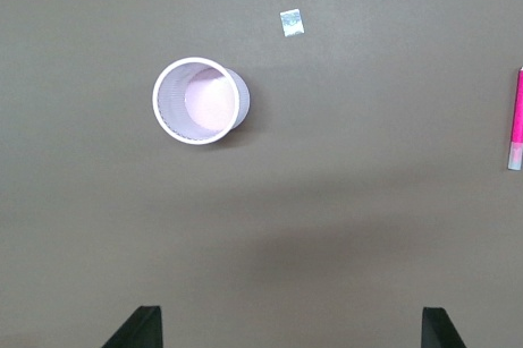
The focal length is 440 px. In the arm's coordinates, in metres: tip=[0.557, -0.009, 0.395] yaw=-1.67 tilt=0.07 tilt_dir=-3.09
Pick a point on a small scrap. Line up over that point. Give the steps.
Small scrap: at (290, 23)
Going straight down, the gripper lands at: (309, 150)
Offset right in the picture ≈ -0.019 m
Offset up in the picture ≈ 0.158 m
Picture right, in the arm's axes = (cos(yaw), sin(yaw)) = (cos(-1.67), sin(-1.67)) = (-0.099, -0.995)
Picture up, in the arm's axes = (-sin(yaw), cos(yaw)) = (0.995, -0.099)
Move = offset right × picture right + offset up × picture up = -0.019 × (-0.099, -0.995) + 0.158 × (0.995, -0.099) = (0.159, 0.003) m
Target = tip + move = (0.557, -0.009) + (0.159, 0.003) = (0.716, -0.006) m
Distance to move = √(0.159² + 0.003²) = 0.159 m
Lined up before the move (within 0.02 m)? 0.159 ≥ 0.02, so no
